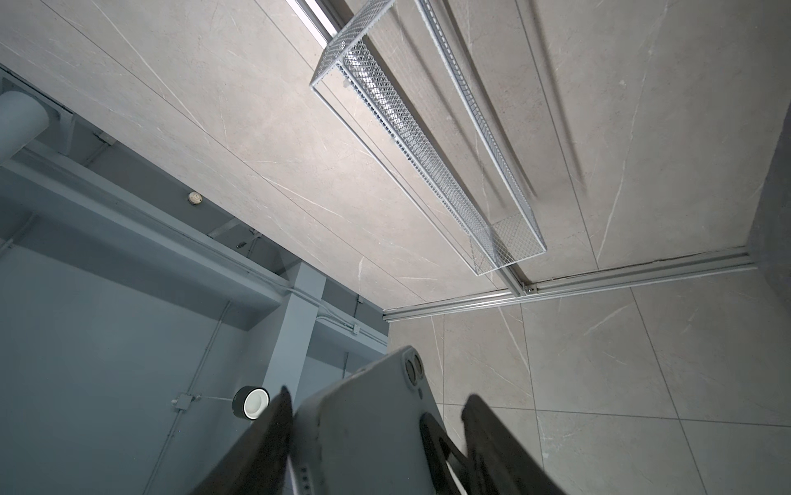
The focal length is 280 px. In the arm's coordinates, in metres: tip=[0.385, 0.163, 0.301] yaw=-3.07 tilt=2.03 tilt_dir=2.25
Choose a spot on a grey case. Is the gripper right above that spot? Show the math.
Grey case: at (358, 444)
Where the gripper would land: (375, 406)
Error right in the picture ≈ 0.015 m, after correcting for the viewing angle (in raw pixels, the point is left of the landing spot)
Error up in the picture ≈ 0.016 m, after correcting for the viewing angle (in raw pixels, the point is below the landing spot)
Picture right, in the arm's axes = (cos(yaw), sin(yaw)) = (cos(-3.07), sin(-3.07)) = (-0.997, -0.072)
Picture up, in the arm's axes = (-sin(yaw), cos(yaw)) = (0.072, -0.997)
Move = error right · picture right + error up · picture up = 0.015 · (-0.997, -0.072) + 0.016 · (0.072, -0.997) = (-0.014, -0.017) m
Goal = tip + move = (0.385, 0.163) + (-0.014, -0.017) = (0.371, 0.146) m
Length of the move = √((-0.014)² + (-0.017)²) = 0.022 m
Lined up (within 0.02 m)? 0.022 ≥ 0.02, so no
